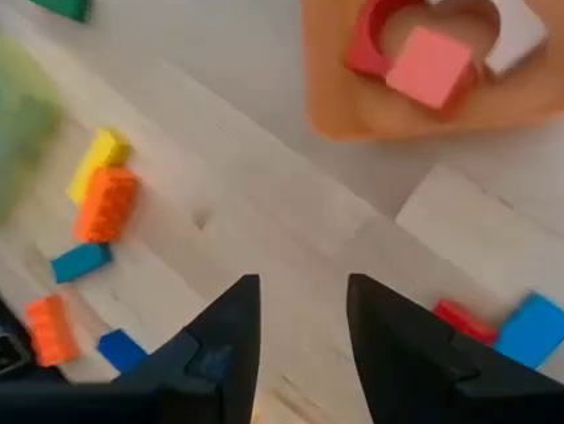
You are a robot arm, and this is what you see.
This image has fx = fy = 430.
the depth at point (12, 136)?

0.380m.

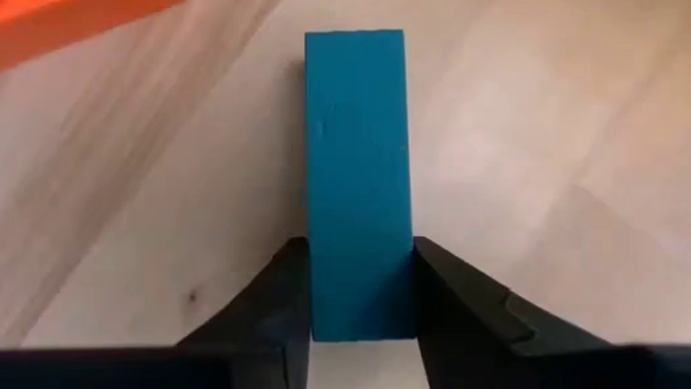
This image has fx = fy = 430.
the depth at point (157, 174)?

0.115m.

